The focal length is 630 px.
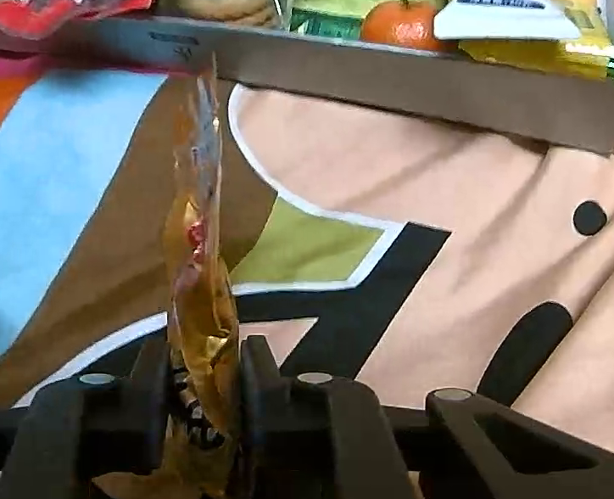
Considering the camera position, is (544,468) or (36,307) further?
(36,307)

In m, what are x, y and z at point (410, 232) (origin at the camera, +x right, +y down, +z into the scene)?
(0.039, -0.006, 0.236)

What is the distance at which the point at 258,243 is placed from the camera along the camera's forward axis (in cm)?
24.1

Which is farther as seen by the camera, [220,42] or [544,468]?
[220,42]

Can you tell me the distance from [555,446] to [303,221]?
176 millimetres

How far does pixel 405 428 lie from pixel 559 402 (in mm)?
83

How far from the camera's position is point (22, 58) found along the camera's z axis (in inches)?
11.61

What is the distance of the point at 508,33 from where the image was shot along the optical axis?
0.573 ft

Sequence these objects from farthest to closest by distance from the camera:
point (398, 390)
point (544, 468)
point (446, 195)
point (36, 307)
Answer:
point (446, 195)
point (36, 307)
point (398, 390)
point (544, 468)

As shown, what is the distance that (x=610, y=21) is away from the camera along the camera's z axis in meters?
0.253

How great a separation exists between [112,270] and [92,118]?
6.8cm

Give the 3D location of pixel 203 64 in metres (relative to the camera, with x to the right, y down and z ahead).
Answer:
(-0.042, -0.077, 0.256)

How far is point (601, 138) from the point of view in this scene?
219 mm

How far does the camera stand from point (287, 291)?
0.224 metres

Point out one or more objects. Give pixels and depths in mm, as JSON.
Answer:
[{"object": "shallow grey box", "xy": [369, 92], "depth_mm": 241}, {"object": "tangerine", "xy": [403, 24], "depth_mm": 226}, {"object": "golden snack packet", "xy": [199, 261], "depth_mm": 138}, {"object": "colourful cartoon blanket", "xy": [538, 261], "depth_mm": 215}]

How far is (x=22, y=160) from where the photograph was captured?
245 mm

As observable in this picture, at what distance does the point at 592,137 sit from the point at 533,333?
0.080m

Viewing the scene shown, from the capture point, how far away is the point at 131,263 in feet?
0.772
